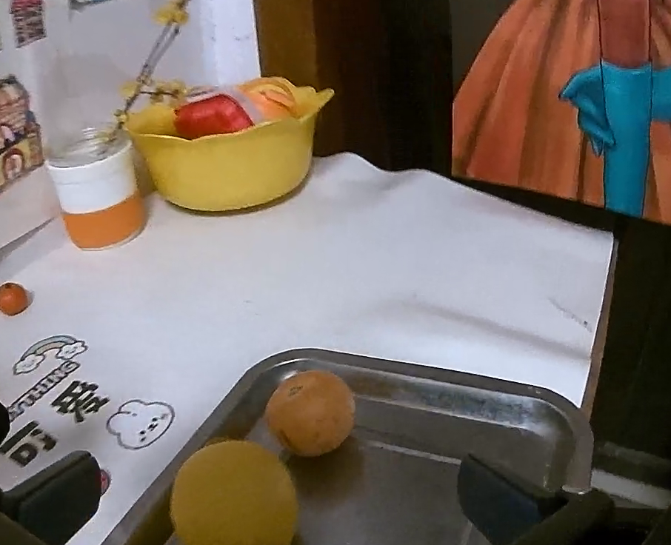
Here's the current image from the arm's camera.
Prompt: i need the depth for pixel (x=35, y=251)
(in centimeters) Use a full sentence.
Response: From the lens, pixel (x=35, y=251) is about 48.4 centimeters away.

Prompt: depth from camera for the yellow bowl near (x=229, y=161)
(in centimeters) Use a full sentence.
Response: From the viewpoint of this photo, the yellow bowl near (x=229, y=161) is 48.7 centimeters away.

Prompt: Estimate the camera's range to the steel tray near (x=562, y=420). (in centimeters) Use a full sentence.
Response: Judging by eye, the steel tray near (x=562, y=420) is 27.0 centimeters from the camera.

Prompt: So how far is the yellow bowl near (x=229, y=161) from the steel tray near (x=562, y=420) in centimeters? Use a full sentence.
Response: The distance from the yellow bowl near (x=229, y=161) to the steel tray near (x=562, y=420) is 35.3 centimeters.

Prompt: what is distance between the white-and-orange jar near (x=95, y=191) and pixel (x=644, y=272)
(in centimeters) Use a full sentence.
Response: The 3D distance between the white-and-orange jar near (x=95, y=191) and pixel (x=644, y=272) comes to 76.4 centimeters.

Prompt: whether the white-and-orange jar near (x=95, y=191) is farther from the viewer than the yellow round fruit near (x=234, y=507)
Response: yes

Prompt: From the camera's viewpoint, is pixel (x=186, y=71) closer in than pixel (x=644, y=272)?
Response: yes

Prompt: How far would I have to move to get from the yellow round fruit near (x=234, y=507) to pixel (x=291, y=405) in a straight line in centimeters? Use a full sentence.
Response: The distance from the yellow round fruit near (x=234, y=507) to pixel (x=291, y=405) is 7.2 centimeters.

